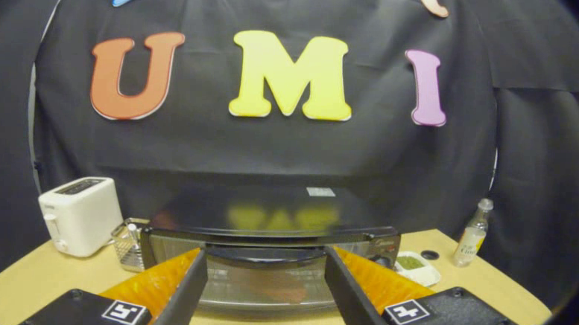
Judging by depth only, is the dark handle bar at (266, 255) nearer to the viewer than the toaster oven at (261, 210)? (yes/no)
yes
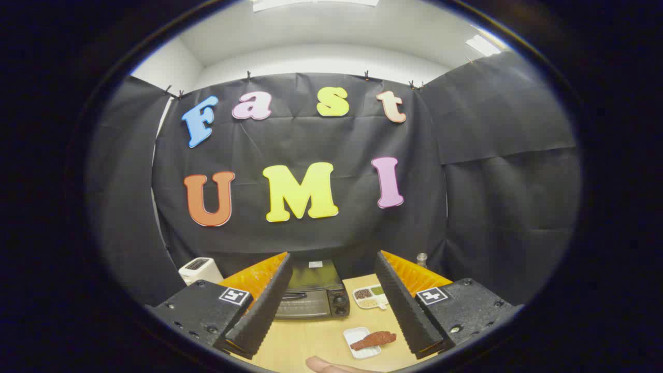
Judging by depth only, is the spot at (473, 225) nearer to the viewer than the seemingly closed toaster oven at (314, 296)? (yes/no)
no
